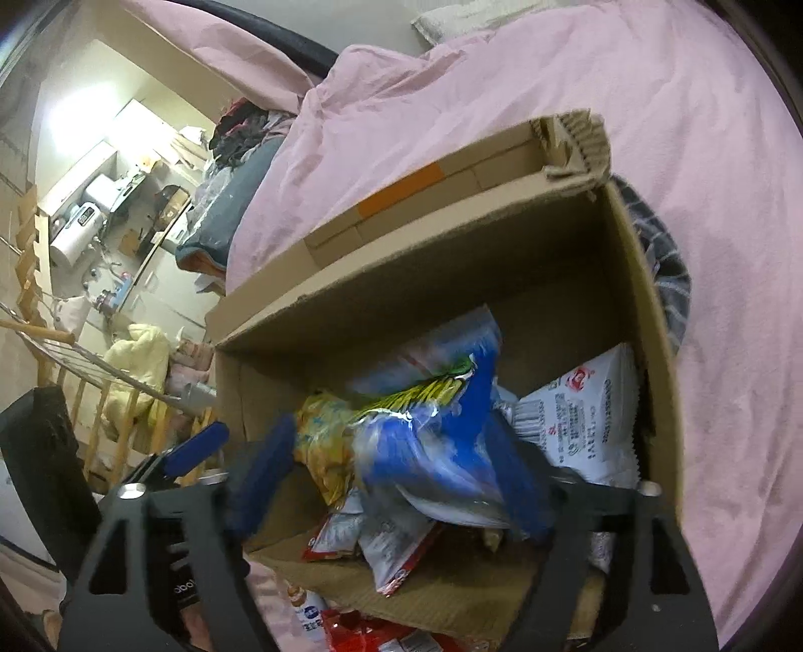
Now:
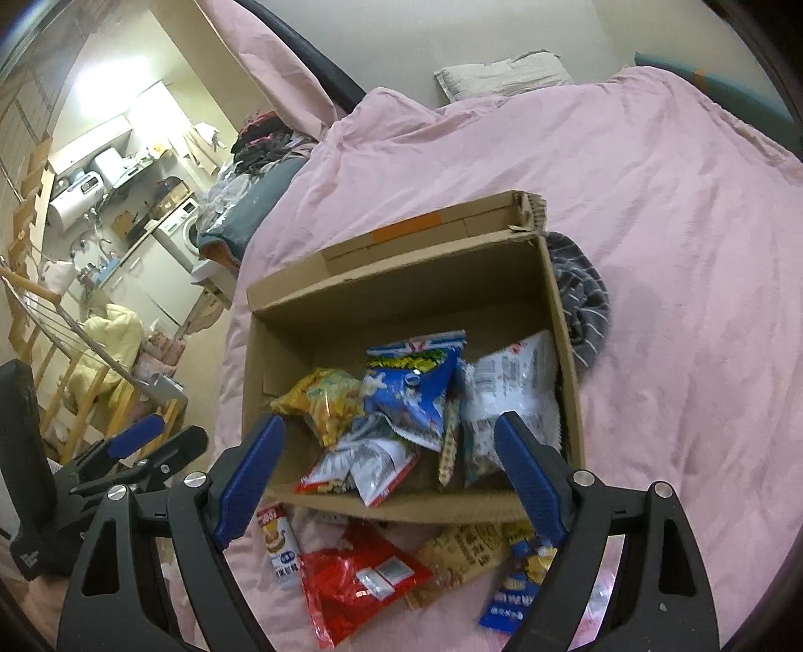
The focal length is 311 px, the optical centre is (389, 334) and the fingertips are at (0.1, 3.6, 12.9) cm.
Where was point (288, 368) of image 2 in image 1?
[276, 402]
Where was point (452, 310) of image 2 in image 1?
[476, 300]
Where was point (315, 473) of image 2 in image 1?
[320, 540]
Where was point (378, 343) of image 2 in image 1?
[382, 353]
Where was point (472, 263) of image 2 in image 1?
[498, 233]
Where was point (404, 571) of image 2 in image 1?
[433, 647]
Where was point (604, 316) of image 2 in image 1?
[686, 291]
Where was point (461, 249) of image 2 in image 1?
[481, 217]
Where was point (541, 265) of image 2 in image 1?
[616, 228]
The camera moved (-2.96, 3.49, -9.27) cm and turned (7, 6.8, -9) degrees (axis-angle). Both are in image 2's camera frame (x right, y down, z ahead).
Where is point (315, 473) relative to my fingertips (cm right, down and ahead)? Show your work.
Same point in image 1: (320, 540)
Lens distortion: too large to triangulate
Depth by eye ≈ 24.9 cm
Right of the camera ≈ -6.5 cm
Down from the camera ≈ 12.3 cm
From the fingertips = (right, down, depth) − fingertips = (-6.5, 12.3, 24.9) − (0.1, 3.6, 12.9) = (-6.6, 8.7, 12.0) cm
Between the fingers? no
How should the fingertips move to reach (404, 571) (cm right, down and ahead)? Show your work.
Same point in image 1: (433, 647)
Lens distortion: too large to triangulate
Depth by eye ≈ 18.6 cm
Right of the camera ≈ 1.2 cm
Down from the camera ≈ 18.2 cm
From the fingertips = (right, down, depth) − fingertips = (1.2, 18.2, 18.6) − (0.1, 3.6, 12.9) = (1.1, 14.6, 5.7) cm
Between the fingers? no
